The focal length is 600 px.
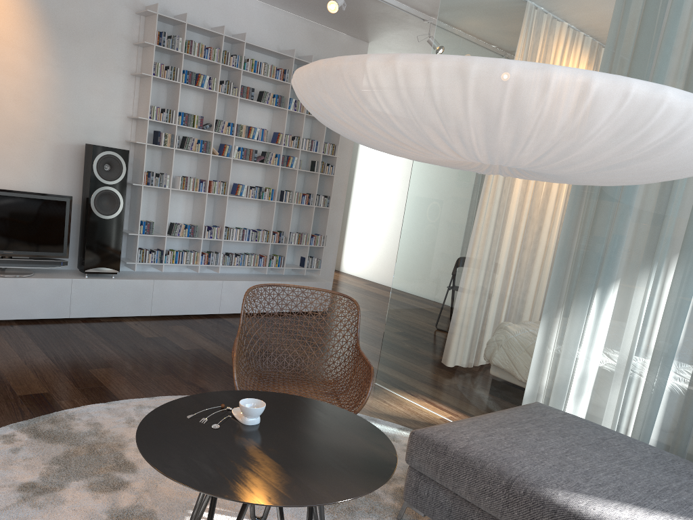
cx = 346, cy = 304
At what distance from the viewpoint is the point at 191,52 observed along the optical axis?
4811mm

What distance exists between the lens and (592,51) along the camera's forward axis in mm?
3004

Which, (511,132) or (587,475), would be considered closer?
(511,132)

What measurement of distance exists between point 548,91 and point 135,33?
428 cm

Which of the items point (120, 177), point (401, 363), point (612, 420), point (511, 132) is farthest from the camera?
point (120, 177)

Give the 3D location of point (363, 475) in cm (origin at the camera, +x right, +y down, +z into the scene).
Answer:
(5, 52, 181)

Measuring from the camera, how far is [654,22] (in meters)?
2.78

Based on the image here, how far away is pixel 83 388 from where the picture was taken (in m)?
3.33

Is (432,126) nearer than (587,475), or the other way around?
(432,126)

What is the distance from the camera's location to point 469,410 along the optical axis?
3.60m

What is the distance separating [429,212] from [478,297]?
2.17 ft

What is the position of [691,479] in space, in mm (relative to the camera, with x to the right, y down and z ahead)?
(1299, 658, 2255)

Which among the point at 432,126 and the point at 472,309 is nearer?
the point at 432,126

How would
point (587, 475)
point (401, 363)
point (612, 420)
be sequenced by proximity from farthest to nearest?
1. point (401, 363)
2. point (612, 420)
3. point (587, 475)

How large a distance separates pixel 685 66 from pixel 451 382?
80.6 inches

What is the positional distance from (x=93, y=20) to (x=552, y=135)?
13.8 feet

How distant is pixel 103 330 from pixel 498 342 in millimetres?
2864

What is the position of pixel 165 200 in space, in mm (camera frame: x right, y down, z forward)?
(-1521, -875, 5027)

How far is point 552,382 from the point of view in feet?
10.5

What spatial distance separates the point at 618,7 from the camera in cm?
290

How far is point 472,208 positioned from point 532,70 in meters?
2.25

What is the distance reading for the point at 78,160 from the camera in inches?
183

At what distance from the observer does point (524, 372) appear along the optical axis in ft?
10.9
